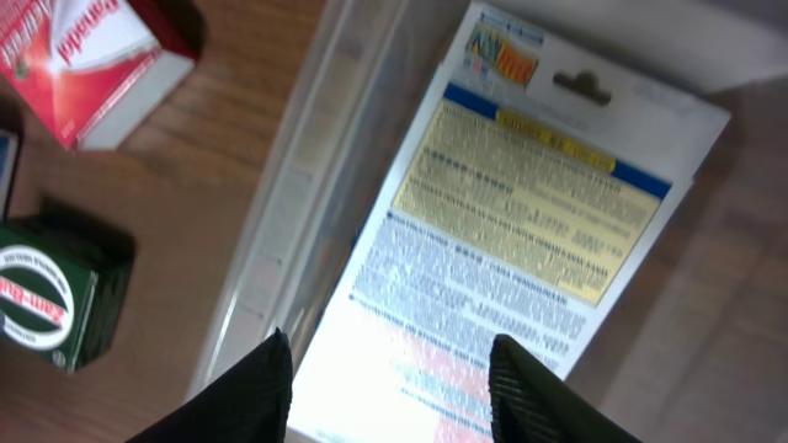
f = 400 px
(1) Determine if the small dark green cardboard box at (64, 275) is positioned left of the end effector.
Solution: Yep
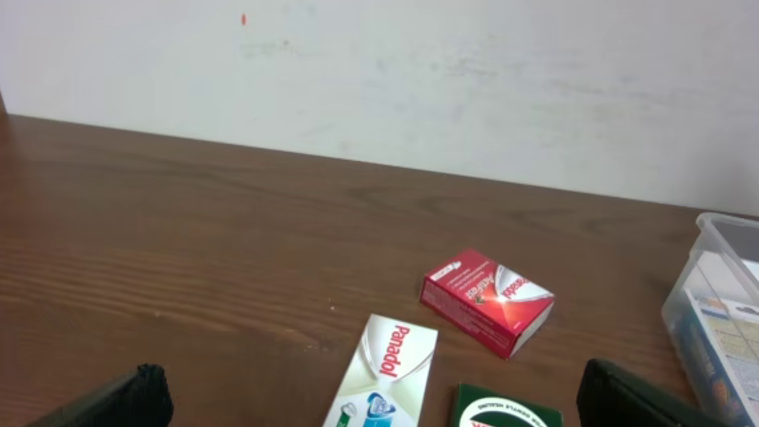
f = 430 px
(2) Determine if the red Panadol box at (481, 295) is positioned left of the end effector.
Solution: Nope
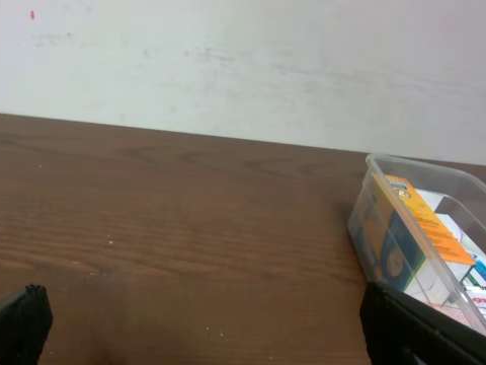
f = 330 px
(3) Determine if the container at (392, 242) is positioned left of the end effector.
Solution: Nope
